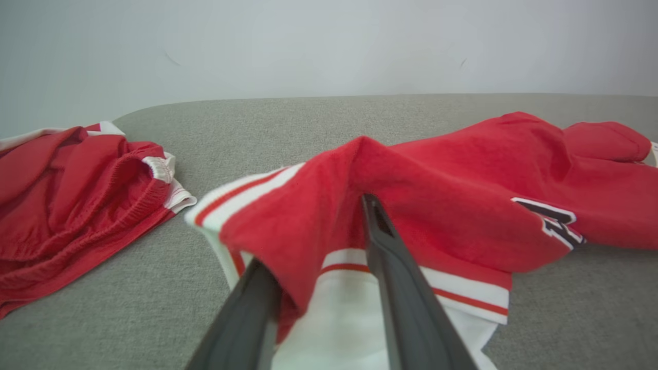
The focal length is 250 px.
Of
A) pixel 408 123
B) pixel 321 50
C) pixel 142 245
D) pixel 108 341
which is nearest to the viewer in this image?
pixel 108 341

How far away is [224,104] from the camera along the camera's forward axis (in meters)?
0.347

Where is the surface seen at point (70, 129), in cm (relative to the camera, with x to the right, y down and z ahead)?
(-21.9, -4.0, 20.5)

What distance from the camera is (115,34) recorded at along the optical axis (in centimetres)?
41.2

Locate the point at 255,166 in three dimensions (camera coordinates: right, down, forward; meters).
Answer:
(-0.065, -0.010, 0.229)

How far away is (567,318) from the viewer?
0.459 ft

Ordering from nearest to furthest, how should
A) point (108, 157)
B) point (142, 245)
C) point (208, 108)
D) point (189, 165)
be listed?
1. point (142, 245)
2. point (108, 157)
3. point (189, 165)
4. point (208, 108)

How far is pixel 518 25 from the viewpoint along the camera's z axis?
45.7 cm

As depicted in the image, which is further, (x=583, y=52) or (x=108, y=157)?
(x=583, y=52)

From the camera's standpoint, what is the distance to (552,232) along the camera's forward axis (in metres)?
0.128

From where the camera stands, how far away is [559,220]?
0.138m

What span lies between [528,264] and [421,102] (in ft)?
0.845

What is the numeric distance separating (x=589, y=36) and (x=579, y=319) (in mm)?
629

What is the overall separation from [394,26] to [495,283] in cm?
45.1

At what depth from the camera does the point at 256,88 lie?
0.492 m

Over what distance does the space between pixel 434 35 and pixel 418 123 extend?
0.915 ft

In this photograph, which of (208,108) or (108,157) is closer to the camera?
(108,157)

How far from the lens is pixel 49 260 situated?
0.479 ft

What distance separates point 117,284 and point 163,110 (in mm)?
259

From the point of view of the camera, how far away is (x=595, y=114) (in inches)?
12.70

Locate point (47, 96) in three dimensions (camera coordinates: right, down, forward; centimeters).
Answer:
(-54.9, -15.7, 46.2)

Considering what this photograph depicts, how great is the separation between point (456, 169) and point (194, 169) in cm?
21.5

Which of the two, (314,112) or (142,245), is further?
(314,112)
